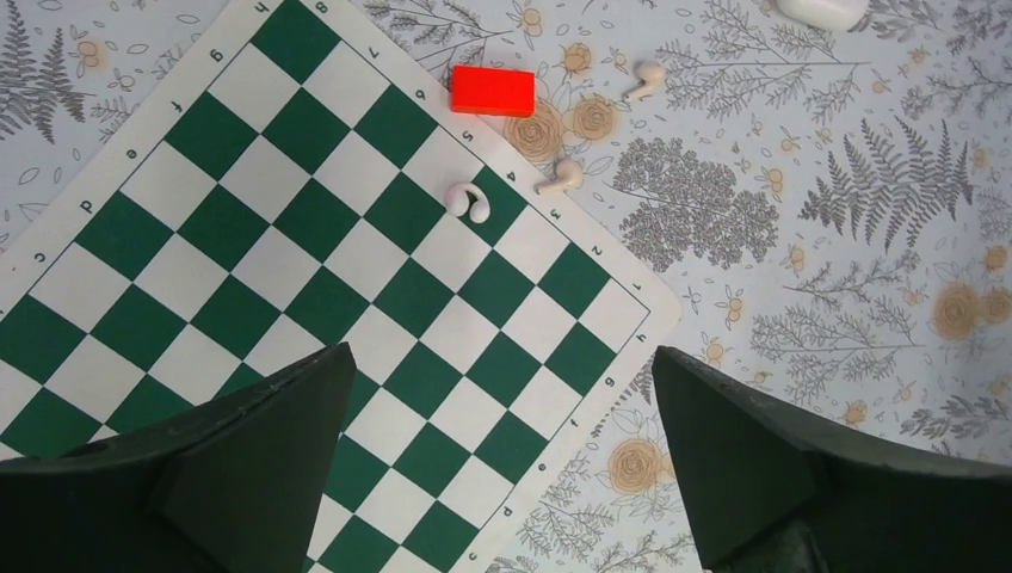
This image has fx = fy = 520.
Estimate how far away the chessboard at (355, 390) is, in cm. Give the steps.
Actual span ≈ 33.7 cm
Endpoints: (94, 159), (514, 531)
Span in the image = √((514 − 94)² + (531 − 159)²) = 561 px
Distance from the camera = focal length × actual span ÷ span in the image = 520 × 33.7 ÷ 561 = 31.2 cm
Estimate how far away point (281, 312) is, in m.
0.31
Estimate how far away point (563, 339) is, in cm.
34.1
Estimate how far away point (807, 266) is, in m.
0.38
